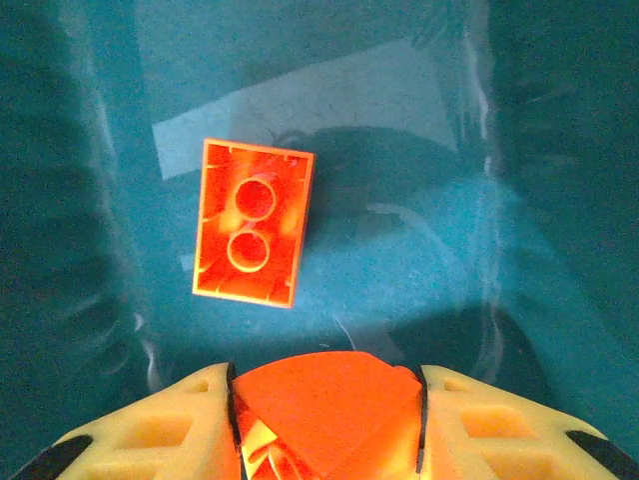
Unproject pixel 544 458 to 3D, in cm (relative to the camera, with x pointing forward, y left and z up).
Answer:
(5.7, -3.3, -3.2)

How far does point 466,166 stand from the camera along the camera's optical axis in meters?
0.134

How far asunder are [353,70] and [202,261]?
7.9cm

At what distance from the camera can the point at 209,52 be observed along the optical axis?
0.128 m

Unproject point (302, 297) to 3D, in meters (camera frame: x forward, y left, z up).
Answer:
(0.144, 0.008, -0.021)

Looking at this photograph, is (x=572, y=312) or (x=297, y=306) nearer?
(x=572, y=312)

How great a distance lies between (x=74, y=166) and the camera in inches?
4.97

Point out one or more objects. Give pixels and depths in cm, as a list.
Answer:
- orange brick (319,385): 8.3 cm
- teal tub (519,150): 12.3 cm

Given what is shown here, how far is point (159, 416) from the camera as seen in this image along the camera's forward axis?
0.225 ft

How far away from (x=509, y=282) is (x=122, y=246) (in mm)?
139

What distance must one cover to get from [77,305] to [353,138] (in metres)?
0.105

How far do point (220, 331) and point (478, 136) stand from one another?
0.382 feet

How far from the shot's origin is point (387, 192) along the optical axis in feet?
0.447

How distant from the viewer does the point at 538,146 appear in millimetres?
115

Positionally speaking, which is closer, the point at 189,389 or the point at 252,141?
the point at 189,389

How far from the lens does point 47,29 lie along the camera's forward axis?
119 mm

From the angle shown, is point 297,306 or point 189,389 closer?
point 189,389

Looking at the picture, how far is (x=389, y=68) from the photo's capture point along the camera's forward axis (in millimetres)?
128
